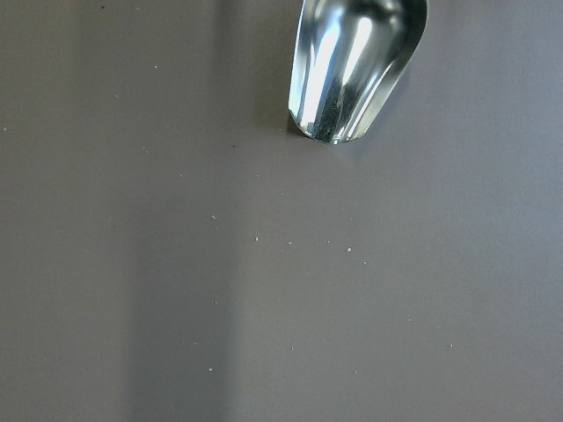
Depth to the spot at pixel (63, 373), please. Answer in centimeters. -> 35.3 centimeters
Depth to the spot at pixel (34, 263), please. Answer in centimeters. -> 35.3 centimeters
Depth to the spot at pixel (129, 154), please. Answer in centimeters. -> 35.3 centimeters
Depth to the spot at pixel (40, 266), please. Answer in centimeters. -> 35.3 centimeters
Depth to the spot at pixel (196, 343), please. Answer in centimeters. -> 35.3 centimeters
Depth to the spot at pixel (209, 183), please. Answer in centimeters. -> 35.3 centimeters
